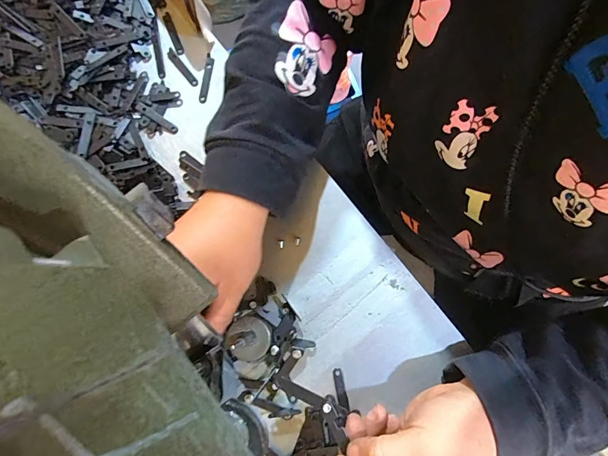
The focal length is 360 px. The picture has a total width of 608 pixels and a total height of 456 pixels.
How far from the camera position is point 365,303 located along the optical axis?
1.111ft

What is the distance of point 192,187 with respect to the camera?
0.367m

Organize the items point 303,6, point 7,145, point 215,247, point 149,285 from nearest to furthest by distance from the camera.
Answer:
point 7,145 → point 149,285 → point 215,247 → point 303,6

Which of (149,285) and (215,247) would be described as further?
(215,247)

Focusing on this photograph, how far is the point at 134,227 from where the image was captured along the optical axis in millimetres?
153

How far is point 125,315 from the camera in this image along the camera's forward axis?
10.4 cm

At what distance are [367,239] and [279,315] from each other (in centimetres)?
11.0

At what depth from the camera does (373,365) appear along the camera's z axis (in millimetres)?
329

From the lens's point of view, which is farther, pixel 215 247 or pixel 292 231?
pixel 292 231

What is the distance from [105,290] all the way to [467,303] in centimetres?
57.1

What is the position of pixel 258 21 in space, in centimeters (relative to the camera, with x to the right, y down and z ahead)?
(-3.7, -16.7, 29.4)

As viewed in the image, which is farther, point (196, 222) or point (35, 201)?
point (196, 222)

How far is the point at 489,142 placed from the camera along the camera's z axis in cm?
25.7

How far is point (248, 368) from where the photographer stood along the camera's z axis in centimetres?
33.8

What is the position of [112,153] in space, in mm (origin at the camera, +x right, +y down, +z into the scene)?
(-195, -76, 372)

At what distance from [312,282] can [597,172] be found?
0.739ft

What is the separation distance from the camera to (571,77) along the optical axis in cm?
19.7

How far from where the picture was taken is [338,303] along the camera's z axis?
0.340 m

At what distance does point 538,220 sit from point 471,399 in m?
0.138

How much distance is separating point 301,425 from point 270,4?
1.170 ft

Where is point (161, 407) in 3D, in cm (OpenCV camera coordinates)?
(-3.6, 4.5, 9.1)

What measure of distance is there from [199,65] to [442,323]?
358 mm

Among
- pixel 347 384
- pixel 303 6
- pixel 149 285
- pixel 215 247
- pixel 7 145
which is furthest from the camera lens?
pixel 347 384
